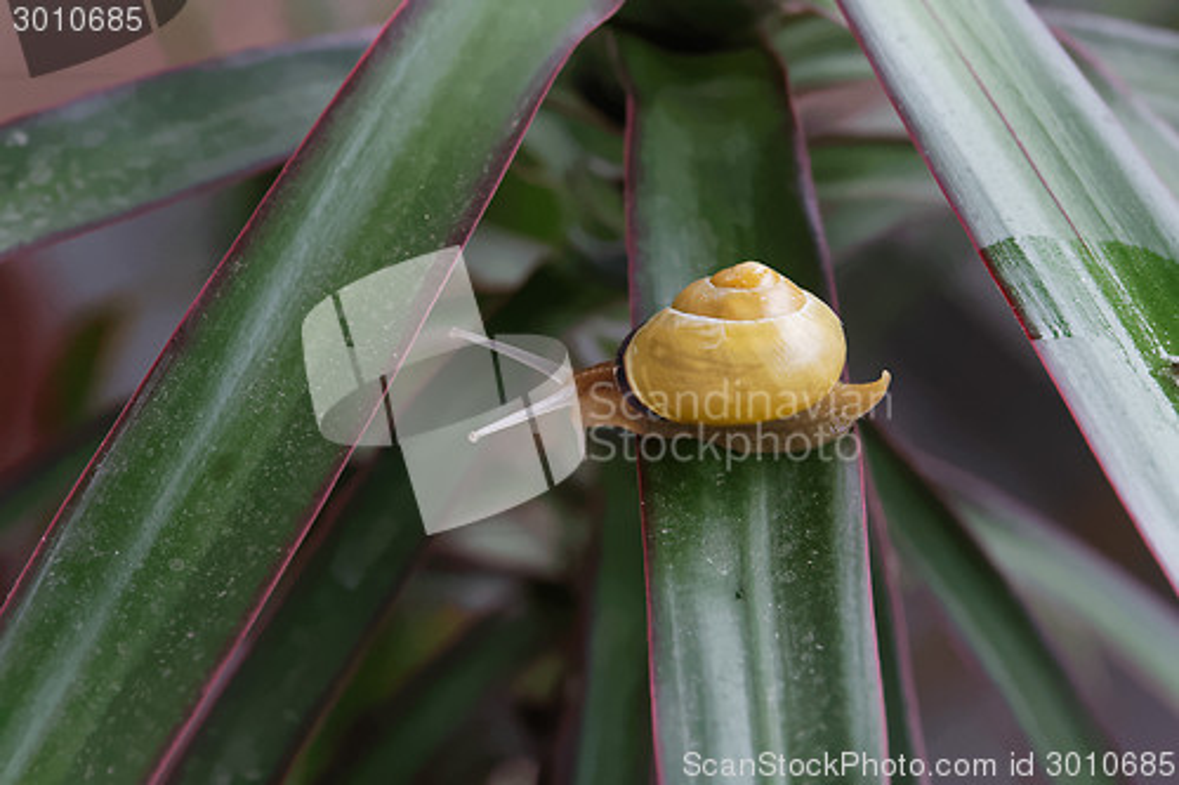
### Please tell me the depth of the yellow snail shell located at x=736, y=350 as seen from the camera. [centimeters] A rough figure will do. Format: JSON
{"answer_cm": 11}

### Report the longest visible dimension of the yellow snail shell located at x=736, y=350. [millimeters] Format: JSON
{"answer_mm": 20}

